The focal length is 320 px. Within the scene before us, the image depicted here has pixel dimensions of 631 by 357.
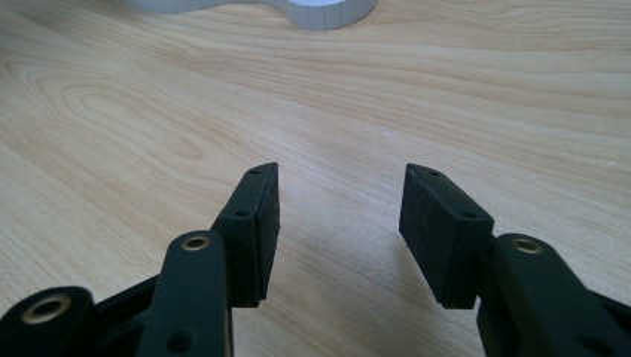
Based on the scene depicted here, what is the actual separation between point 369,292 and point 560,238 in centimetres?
6.6

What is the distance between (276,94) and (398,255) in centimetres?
10.3

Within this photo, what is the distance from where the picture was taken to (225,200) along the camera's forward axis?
0.449 feet

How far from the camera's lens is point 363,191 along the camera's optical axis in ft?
0.423

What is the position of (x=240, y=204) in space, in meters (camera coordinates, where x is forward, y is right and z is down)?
(0.078, -0.018, 0.006)

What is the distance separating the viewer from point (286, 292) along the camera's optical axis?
11.1 centimetres

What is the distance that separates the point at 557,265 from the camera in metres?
0.060

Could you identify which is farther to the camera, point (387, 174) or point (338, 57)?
point (338, 57)

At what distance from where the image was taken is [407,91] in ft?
0.509

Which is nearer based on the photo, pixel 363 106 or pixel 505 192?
pixel 505 192

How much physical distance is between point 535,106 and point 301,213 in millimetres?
111

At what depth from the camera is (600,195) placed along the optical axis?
0.113 m

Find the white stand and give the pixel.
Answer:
[328,12]

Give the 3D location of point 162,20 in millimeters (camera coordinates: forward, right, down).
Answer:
(233, -110, -115)

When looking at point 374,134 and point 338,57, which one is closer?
point 374,134

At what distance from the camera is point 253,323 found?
4.21 inches

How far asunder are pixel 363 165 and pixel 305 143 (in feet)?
0.096

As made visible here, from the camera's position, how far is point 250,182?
0.091 metres
